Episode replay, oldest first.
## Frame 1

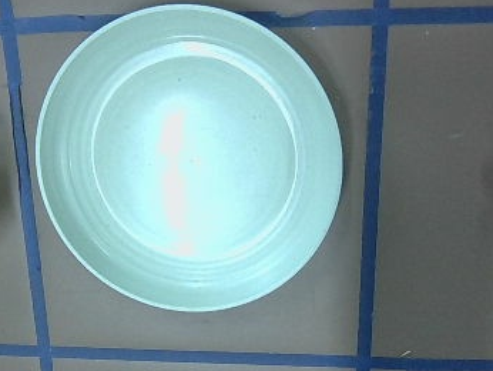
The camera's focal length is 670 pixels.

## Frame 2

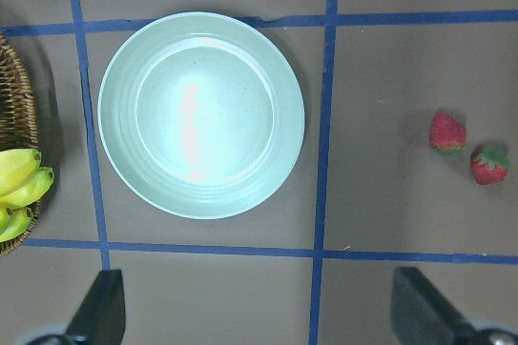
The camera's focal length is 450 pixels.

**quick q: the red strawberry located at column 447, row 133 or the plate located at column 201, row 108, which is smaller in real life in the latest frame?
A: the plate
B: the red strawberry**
B

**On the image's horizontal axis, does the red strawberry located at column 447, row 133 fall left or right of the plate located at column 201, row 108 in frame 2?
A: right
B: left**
A

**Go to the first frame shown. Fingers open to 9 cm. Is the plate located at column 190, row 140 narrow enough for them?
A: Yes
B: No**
B

